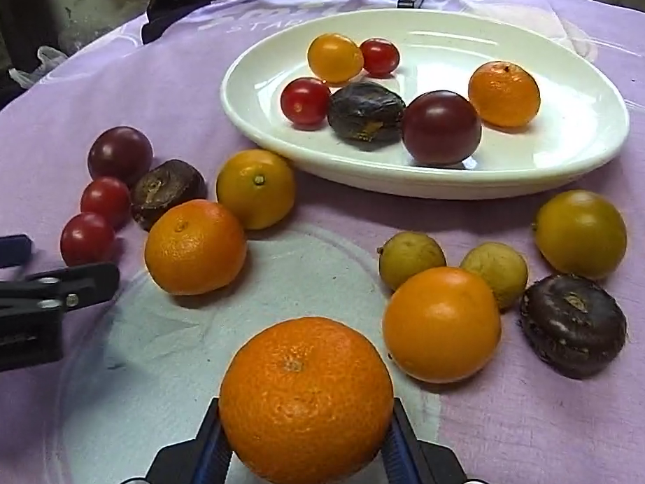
**When swapping the small orange at (306, 397) and the dark fruit at (438, 122), which object travels toward the left of the frame: the small orange at (306, 397) or the dark fruit at (438, 122)?**
The dark fruit.

**For a vector drawn from the small orange at (306, 397) to the dark fruit at (438, 122) in image coordinates, does its horizontal component point right or left?**
Right.

**Tearing strips off a print of this image starting at its top, which of the dark fruit at (438, 122) or the small orange at (306, 397) is torn away first?**
The dark fruit.

**Under the convention that brightness falls off with distance from the lens in a depth image, which object shows up more brightly, the dark fruit at (438, 122) or the small orange at (306, 397)?**
The small orange.

